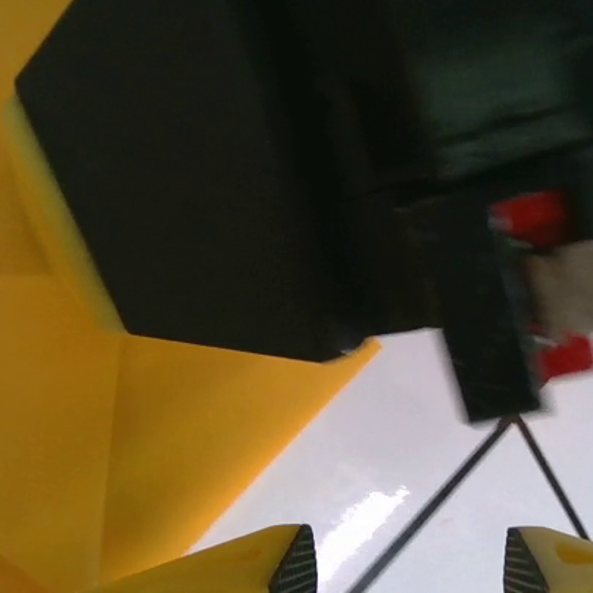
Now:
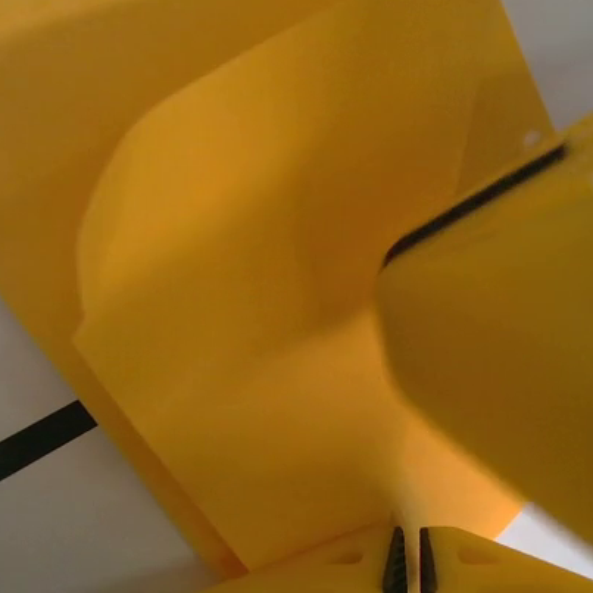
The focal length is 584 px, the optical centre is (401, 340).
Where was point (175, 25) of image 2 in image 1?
out of view
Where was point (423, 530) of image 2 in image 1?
on the gripper
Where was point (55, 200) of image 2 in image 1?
out of view
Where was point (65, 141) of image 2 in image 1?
out of view
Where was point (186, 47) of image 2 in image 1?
out of view
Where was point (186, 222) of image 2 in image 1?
out of view
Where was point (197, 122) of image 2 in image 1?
out of view
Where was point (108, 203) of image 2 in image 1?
out of view
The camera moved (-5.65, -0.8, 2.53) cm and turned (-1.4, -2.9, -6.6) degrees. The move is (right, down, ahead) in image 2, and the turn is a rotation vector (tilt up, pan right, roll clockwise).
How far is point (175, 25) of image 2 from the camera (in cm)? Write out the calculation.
Match in image 1: out of view, so can't triangulate
Estimated depth ~ 7.4 cm
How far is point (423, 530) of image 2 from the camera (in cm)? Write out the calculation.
Match in image 1: it moves with the camera, so can't triangulate
Estimated depth ~ 8.8 cm
